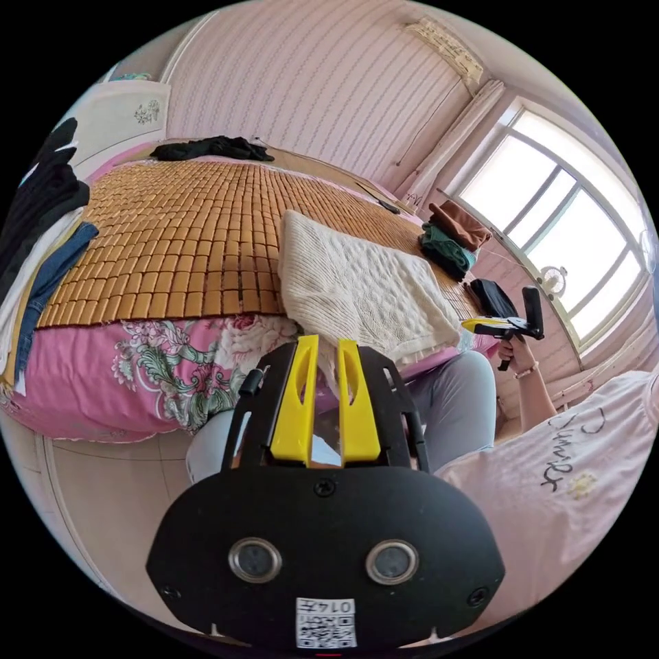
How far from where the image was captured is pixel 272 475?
48 millimetres

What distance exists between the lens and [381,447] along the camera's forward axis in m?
0.062

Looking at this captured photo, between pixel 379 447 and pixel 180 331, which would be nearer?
pixel 379 447

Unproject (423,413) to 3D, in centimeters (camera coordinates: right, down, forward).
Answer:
(33.1, 27.9, 61.7)

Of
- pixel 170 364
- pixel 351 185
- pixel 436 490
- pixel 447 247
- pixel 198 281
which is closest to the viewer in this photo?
pixel 436 490

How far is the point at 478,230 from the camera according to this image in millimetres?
754

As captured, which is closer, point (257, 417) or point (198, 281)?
point (257, 417)

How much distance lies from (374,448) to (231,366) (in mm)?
223

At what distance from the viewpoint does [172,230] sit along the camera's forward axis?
27.6 cm

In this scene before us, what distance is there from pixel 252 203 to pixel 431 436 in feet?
2.851

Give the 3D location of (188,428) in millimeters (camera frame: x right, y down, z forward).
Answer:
(-201, 128, 207)

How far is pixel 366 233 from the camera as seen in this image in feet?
2.238

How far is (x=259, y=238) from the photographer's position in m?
0.367

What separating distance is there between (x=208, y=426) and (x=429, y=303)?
531 millimetres

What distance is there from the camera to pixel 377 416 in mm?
73

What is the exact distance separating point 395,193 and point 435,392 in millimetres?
2781

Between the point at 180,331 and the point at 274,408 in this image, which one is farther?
the point at 180,331

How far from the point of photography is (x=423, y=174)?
1.782 meters

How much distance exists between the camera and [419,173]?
1.839m

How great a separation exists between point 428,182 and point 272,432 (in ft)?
9.881

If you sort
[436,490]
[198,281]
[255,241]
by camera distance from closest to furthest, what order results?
[436,490]
[198,281]
[255,241]

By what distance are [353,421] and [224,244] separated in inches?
15.46

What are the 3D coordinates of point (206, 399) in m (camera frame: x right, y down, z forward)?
(-0.159, 0.080, 0.208)
